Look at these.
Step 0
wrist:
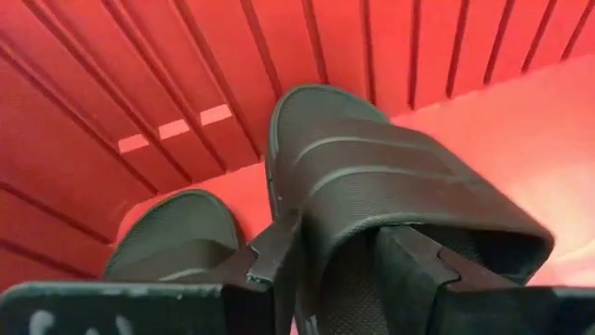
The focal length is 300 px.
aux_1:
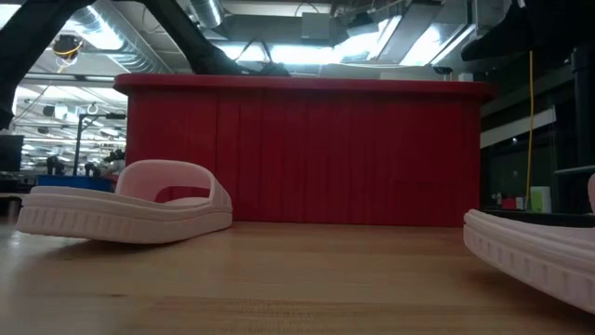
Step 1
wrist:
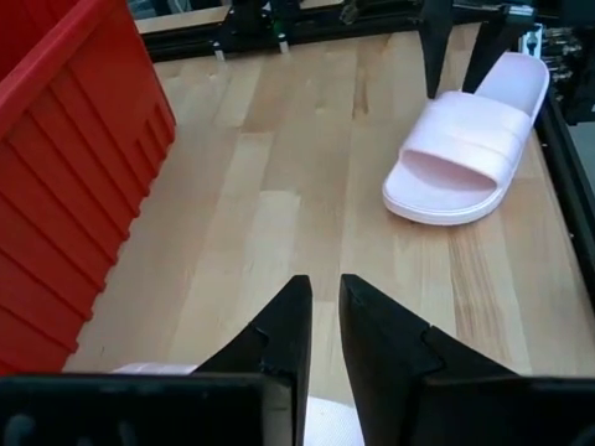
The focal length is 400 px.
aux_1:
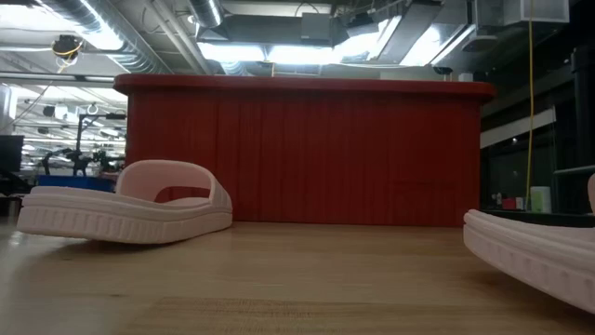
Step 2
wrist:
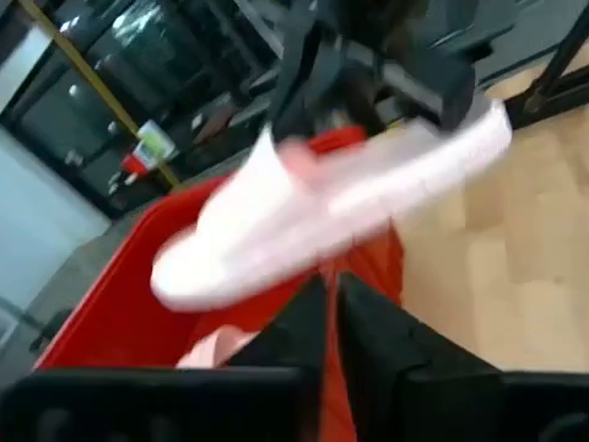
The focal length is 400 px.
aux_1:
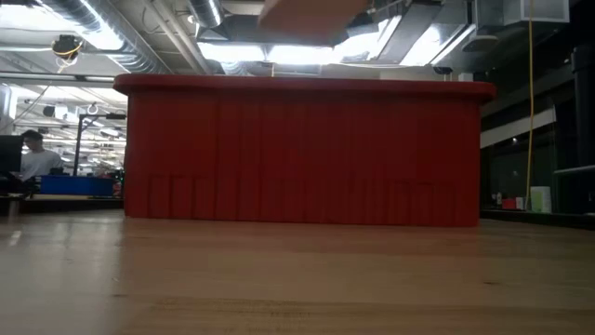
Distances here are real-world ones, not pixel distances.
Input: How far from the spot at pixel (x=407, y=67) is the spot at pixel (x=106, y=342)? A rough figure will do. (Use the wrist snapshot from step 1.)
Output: around 50 cm
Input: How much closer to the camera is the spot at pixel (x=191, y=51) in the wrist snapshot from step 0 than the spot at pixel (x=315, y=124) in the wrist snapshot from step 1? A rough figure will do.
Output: 34 cm
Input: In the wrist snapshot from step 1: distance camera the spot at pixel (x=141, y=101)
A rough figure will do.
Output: around 46 cm
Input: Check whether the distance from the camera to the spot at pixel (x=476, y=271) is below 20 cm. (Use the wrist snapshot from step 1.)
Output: no
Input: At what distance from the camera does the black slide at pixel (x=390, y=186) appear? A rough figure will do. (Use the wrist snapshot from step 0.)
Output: around 10 cm
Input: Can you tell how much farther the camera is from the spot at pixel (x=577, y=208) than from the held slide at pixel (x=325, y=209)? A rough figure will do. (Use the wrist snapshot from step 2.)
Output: around 27 cm
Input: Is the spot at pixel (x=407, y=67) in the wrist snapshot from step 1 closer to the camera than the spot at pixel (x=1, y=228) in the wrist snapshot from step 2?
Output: yes
